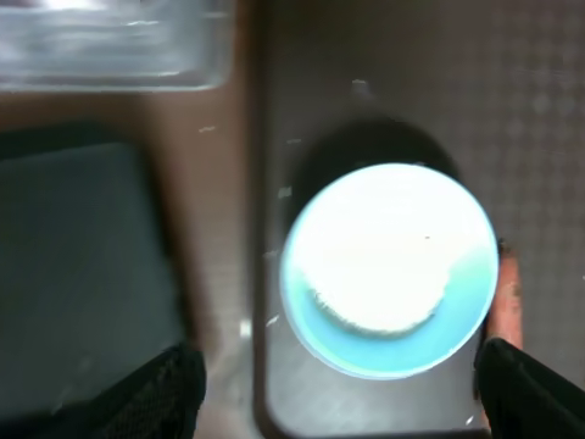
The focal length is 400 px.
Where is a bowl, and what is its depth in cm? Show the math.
Pixel: (399, 200)
Opposite edges: (280, 271), (497, 271)
Apparent span = 497 - 280 = 217 px
Real span: about 12.3 cm
Distance from the camera = focal length * real span / apparent span = 400 * 12.3 / 217 = 22.7 cm
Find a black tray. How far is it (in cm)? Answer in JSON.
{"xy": [545, 85], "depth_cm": 26.7}
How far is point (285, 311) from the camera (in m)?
0.262
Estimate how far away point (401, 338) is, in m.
0.254
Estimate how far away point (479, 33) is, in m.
0.257
